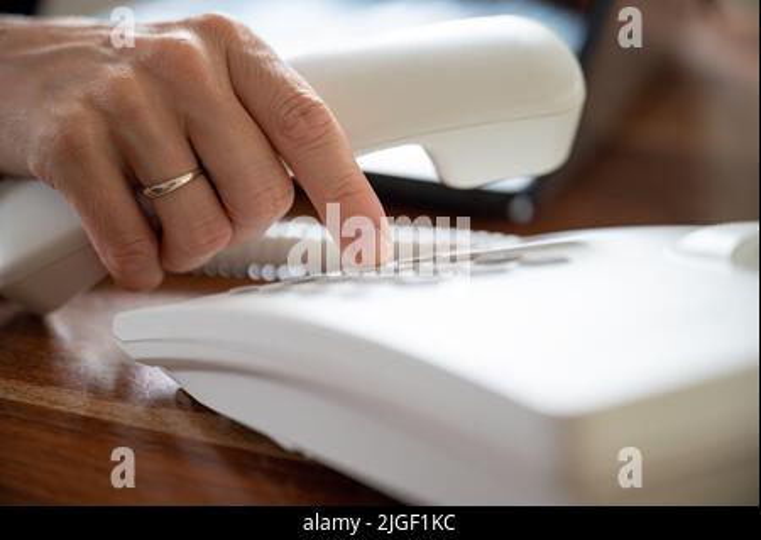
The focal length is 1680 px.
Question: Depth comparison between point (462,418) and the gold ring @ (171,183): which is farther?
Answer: That's the gold ring @ (171,183).

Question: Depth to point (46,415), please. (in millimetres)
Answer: It's about 465 millimetres away.

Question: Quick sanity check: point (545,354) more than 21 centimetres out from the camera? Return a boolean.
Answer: true

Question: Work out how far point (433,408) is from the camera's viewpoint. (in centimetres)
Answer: 38.3 centimetres or so.

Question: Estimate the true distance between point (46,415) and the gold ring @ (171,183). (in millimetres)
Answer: Roughly 83 millimetres in a straight line.

